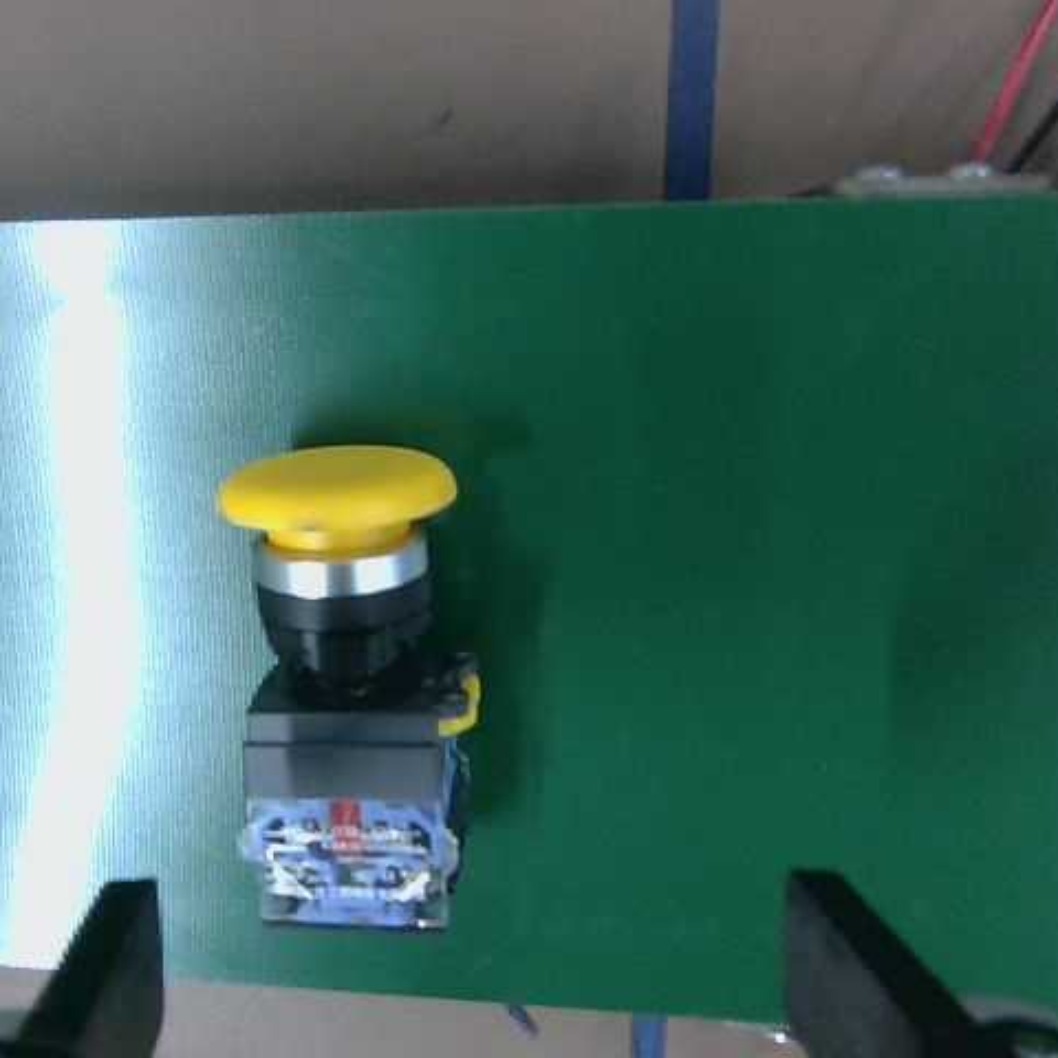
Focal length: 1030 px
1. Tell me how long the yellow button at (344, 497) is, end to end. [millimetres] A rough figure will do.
38
